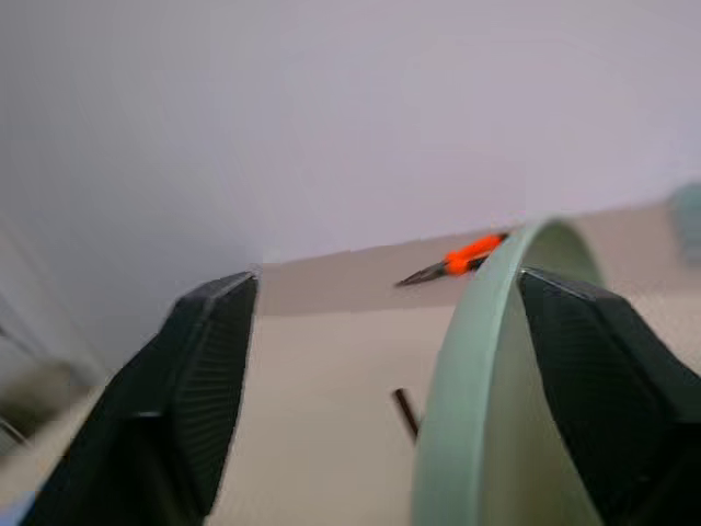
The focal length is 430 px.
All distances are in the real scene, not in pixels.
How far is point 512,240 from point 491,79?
433 mm

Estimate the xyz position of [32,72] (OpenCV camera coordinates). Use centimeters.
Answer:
(-61.5, -37.4, 84.2)

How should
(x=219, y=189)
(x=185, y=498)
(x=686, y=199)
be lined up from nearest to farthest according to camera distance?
(x=185, y=498), (x=686, y=199), (x=219, y=189)

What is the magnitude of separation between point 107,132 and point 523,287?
927mm

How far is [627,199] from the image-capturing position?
1.617 ft

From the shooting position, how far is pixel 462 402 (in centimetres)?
9.4

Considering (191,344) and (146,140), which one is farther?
(146,140)

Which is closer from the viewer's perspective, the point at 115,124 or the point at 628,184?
the point at 628,184

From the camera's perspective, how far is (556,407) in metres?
0.084

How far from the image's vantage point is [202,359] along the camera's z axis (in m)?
0.066

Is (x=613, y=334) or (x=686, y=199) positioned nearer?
(x=613, y=334)

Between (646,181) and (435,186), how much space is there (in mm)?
242

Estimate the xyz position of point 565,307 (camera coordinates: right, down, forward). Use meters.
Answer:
(0.042, 0.008, 0.081)

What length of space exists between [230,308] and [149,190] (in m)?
0.873

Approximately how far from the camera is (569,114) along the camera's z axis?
0.475 metres

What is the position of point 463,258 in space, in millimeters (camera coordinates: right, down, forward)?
(146, -5, 530)

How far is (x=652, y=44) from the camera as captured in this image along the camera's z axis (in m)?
0.413

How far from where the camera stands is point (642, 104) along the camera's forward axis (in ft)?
1.445

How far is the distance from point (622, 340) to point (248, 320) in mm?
70

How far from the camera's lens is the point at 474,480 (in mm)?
85

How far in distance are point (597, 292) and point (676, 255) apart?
1.291 ft

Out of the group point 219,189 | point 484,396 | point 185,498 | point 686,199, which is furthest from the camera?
point 219,189

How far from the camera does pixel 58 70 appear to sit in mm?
816
